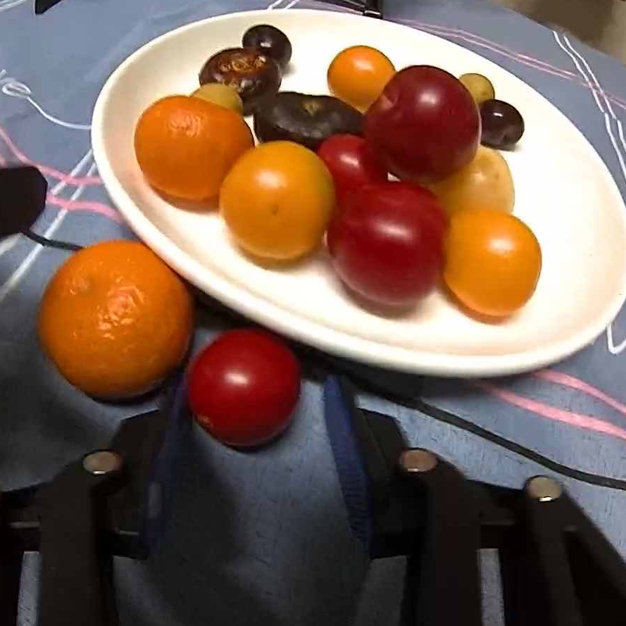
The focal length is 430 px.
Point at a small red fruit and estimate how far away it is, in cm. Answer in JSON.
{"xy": [244, 386], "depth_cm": 10.4}
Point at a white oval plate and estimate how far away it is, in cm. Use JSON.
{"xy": [584, 205], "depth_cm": 17.0}
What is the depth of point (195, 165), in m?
0.14
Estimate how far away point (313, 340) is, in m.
0.10
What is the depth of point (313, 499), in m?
0.11
